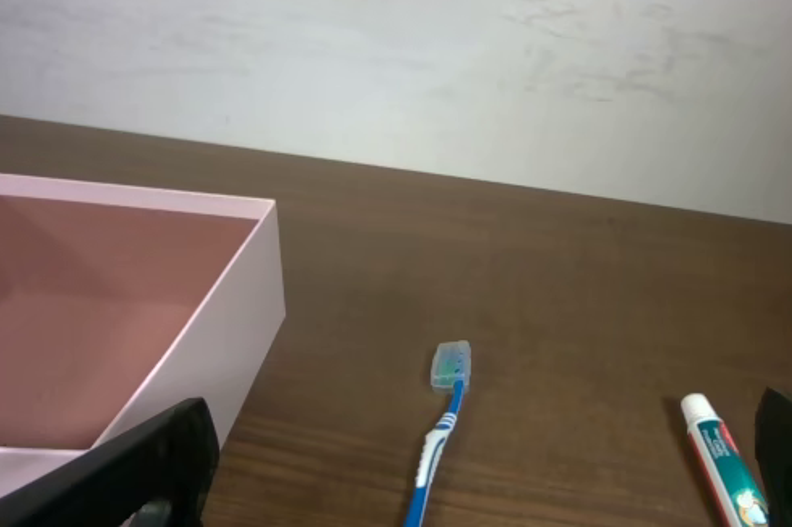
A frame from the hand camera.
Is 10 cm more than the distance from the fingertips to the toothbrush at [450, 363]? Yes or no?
No
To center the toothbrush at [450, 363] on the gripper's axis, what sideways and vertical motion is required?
Left: 1.1 cm, down: 14.3 cm
